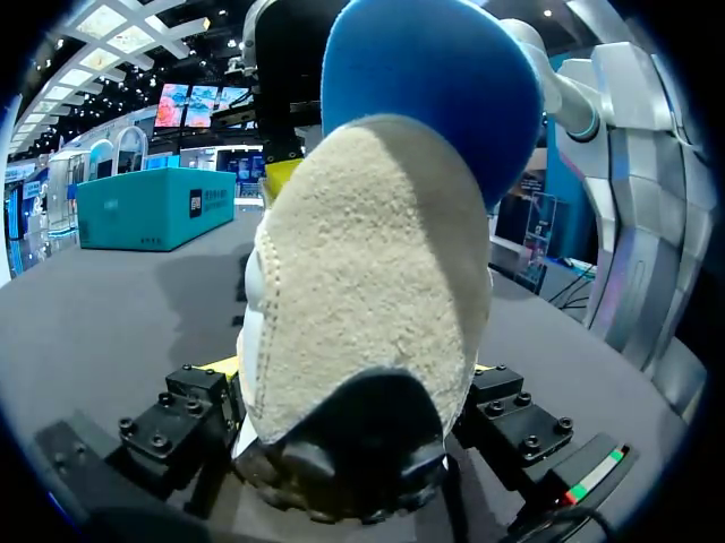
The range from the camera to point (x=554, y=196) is 1530 mm.
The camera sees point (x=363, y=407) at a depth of 42 mm.
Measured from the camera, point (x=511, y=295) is 307 mm away.
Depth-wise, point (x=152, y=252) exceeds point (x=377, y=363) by 250 mm.
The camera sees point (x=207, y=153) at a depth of 4051 mm.
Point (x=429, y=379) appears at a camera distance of 45 mm.
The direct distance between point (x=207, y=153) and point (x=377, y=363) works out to 5755 mm.
